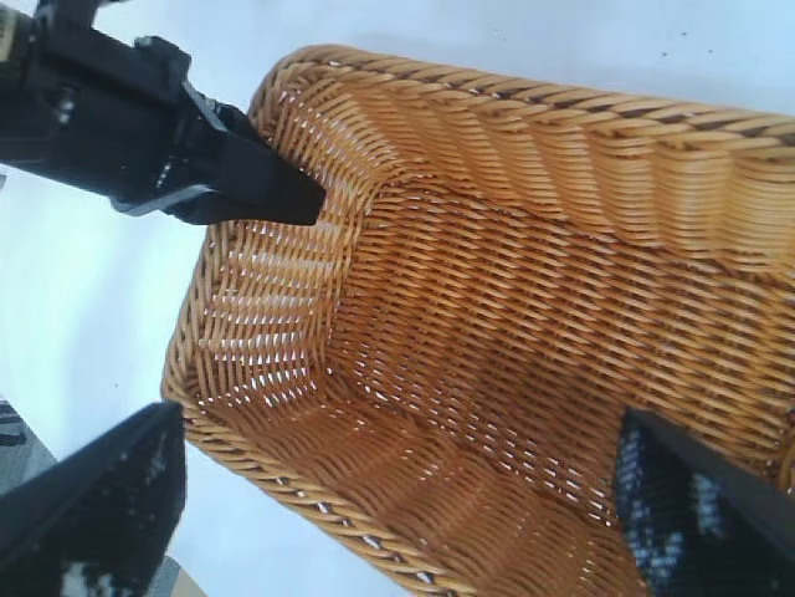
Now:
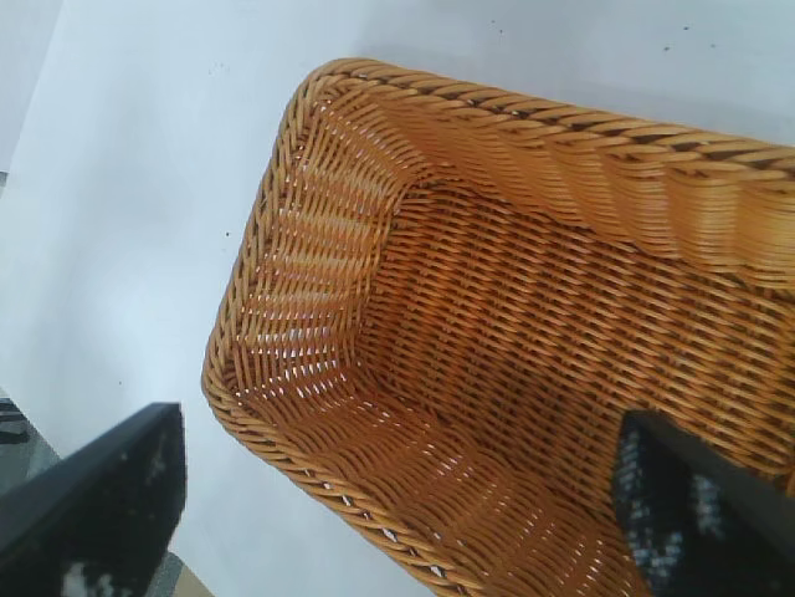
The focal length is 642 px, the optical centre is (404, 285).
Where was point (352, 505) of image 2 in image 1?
[329, 512]
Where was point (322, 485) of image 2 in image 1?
[295, 493]
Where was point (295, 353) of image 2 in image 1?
[261, 360]
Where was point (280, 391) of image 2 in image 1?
[246, 399]
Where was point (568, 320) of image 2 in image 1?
[549, 314]
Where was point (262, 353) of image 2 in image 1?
[227, 360]
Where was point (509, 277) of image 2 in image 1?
[488, 274]
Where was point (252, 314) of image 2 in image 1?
[216, 316]
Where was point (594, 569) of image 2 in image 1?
[587, 570]
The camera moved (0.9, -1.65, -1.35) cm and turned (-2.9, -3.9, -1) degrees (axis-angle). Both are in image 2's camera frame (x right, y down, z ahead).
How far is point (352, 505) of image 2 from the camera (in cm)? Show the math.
In image 1: (329, 512)
Lens distortion: small
Corrected for the turn = (329, 512) rotated by (2.9, 3.9, 1) degrees = (370, 474)
Shift in y = 474 - 505 = -31 px
Pixels from centre = 474 - 285 = 189 px
Depth = (focal length × move down - pixels from centre × move ahead) / shift = (642 × (-1.65) - 189 × (-1.35)) / (-31) = (-1059.3 - (-255.15)) / (-31) = -804.15 / (-31) = 25.9 cm
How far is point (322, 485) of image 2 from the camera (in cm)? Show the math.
In image 1: (295, 493)
Lens distortion: small
Corrected for the turn = (295, 493) rotated by (2.9, 3.9, 1) degrees = (338, 454)
Shift in y = 454 - 485 = -31 px
Pixels from centre = 454 - 285 = 169 px
Depth = (focal length × move down - pixels from centre × move ahead) / shift = (642 × (-1.65) - 169 × (-1.35)) / (-31) = (-1059.3 - (-228.15)) / (-31) = -831.15 / (-31) = 26.8 cm
